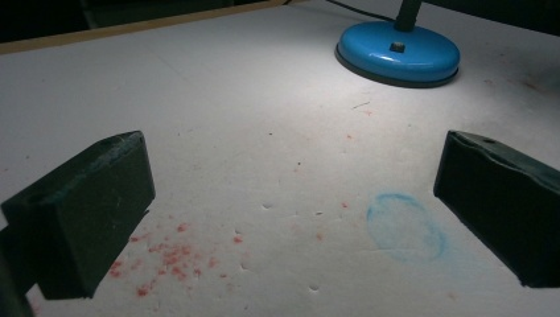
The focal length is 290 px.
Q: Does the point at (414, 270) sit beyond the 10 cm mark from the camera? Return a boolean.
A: True
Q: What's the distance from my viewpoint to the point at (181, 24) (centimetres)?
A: 41.1 cm.
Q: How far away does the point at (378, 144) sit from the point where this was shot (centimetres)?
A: 23.0 cm.
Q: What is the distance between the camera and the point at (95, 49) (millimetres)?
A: 332 mm.
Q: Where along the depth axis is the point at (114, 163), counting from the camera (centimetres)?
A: 6.5 cm.
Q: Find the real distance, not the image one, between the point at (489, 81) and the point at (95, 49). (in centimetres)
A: 45.5 cm.
